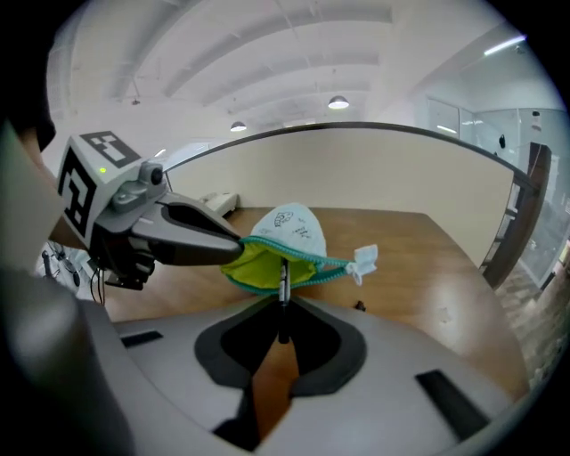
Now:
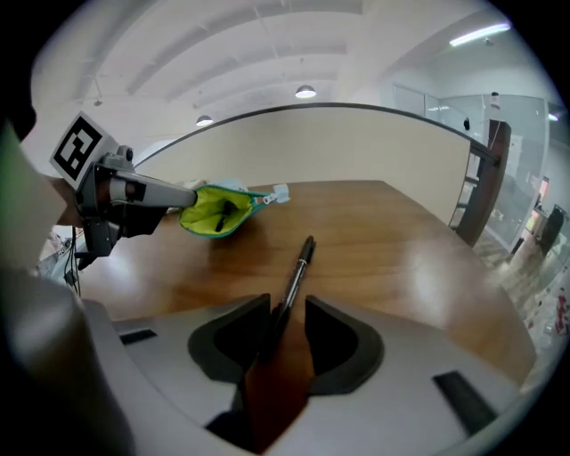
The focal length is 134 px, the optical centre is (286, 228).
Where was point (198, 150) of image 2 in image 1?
[231, 163]
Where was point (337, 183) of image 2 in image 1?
[376, 213]
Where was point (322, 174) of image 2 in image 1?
[361, 201]
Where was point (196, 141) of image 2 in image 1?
[229, 153]
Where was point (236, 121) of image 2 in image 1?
[272, 137]
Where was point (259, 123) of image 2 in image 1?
[297, 141]
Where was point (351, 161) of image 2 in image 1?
[392, 190]
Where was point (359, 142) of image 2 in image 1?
[403, 169]
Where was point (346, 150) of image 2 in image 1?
[389, 178]
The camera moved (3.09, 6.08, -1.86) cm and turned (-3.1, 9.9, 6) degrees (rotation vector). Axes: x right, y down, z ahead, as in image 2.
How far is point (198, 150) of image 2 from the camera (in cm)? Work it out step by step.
In image 1: (231, 163)
Lens distortion: too large to triangulate
Estimated depth ≈ 44.1 cm
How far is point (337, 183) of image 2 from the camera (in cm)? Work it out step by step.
In image 1: (376, 213)
Lens distortion: too large to triangulate
Estimated depth ≈ 42.8 cm
